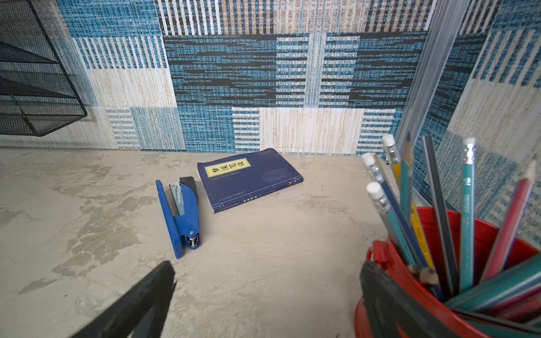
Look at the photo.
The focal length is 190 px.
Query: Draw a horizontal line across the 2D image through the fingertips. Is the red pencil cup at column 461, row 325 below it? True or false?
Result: True.
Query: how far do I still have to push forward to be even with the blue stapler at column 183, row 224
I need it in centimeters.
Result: 13.9 cm.
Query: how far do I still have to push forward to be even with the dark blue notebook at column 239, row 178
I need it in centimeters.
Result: 26.5 cm.
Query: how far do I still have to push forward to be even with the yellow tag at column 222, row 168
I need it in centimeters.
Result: 29.7 cm.
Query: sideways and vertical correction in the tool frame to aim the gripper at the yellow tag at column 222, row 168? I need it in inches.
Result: 3.6 in left; 3.8 in down.
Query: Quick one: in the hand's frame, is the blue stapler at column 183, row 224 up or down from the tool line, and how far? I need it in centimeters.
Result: 9.6 cm down.
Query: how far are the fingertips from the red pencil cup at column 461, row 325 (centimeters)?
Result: 9.5 cm.
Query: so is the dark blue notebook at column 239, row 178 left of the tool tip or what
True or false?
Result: True.
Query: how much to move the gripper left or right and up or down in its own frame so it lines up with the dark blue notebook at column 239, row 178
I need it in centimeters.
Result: 5.2 cm left; 10.2 cm down.
